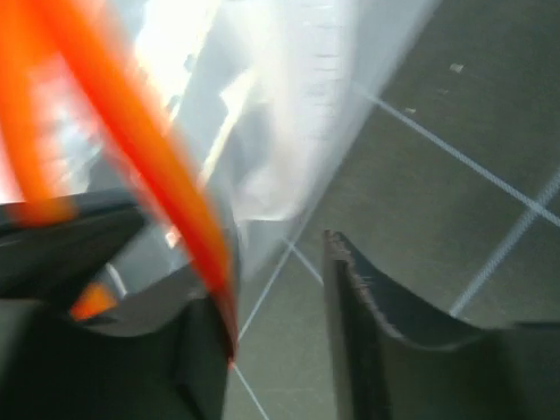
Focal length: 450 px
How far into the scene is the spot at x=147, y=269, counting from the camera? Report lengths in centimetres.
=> Roughly 43.6 centimetres from the viewpoint.
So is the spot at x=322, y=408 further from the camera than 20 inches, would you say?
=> no
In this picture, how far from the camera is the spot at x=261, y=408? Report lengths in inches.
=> Approximately 12.3 inches.
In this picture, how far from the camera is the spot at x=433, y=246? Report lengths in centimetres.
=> Roughly 22.2 centimetres from the viewpoint.
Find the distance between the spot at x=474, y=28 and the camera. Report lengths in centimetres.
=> The spot at x=474, y=28 sits about 20.6 centimetres away.
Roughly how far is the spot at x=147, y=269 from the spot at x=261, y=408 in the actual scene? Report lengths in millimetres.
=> Around 187 millimetres, point to point.
